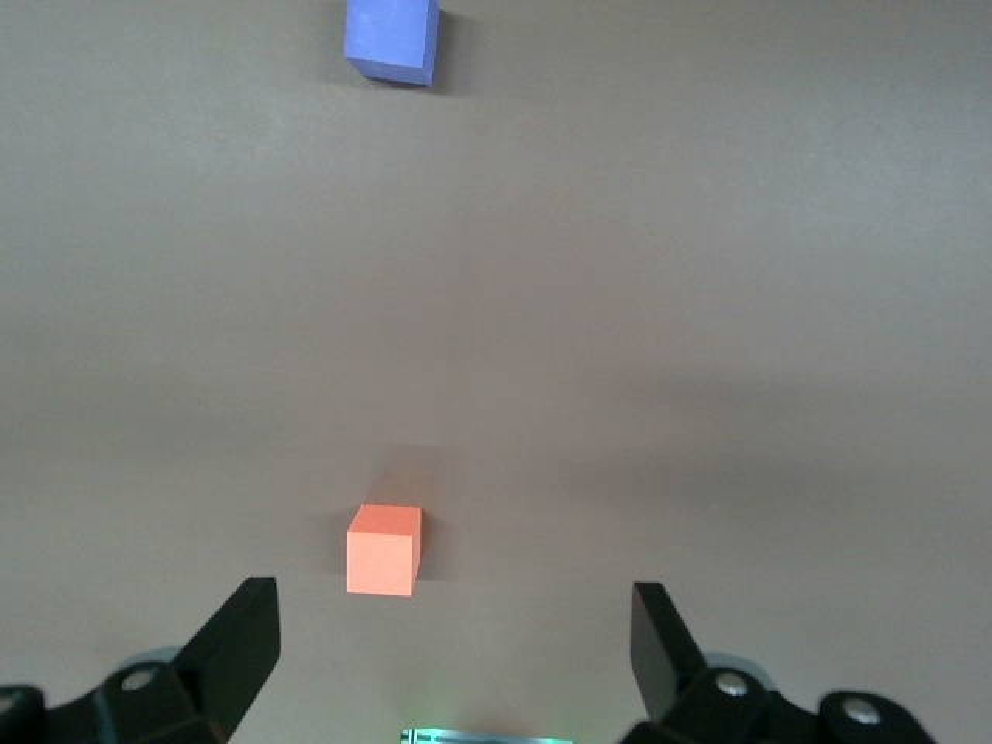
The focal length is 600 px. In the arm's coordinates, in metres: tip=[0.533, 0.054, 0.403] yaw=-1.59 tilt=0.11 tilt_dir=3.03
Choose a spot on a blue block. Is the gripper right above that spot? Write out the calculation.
Blue block: pixel (391, 34)
Spot straight below the gripper: (487, 342)
Gap right in the image ~ -0.065 m
Gap up in the image ~ 0.244 m
Image right, in the arm's axes = (cos(yaw), sin(yaw)) = (cos(-1.59), sin(-1.59)) = (-0.019, -1.000)
Image up, in the arm's axes = (-sin(yaw), cos(yaw)) = (1.000, -0.019)
Move = gap right * image right + gap up * image up = -0.065 * (-0.019, -1.000) + 0.244 * (1.000, -0.019) = (0.245, 0.060) m
Goal = tip + move = (0.533, 0.054) + (0.245, 0.060) = (0.778, 0.114) m
Distance to move = sqrt(0.245**2 + 0.060**2) = 0.252 m
Lined up (within 0.02 m)? 0.252 >= 0.02, so no
